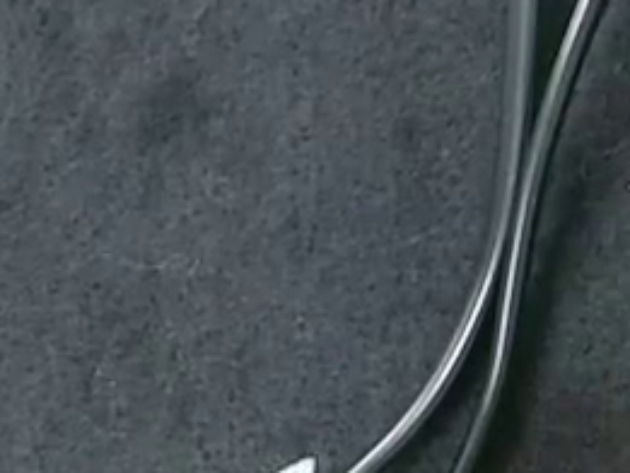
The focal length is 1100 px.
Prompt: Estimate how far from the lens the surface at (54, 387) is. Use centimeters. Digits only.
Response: 17.0

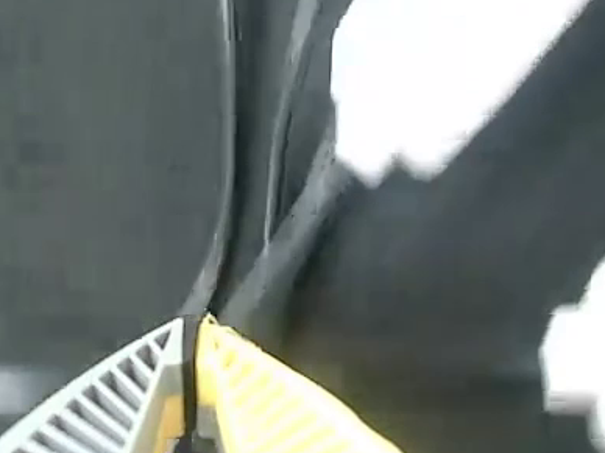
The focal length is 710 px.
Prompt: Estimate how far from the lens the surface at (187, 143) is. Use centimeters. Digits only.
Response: 18.0

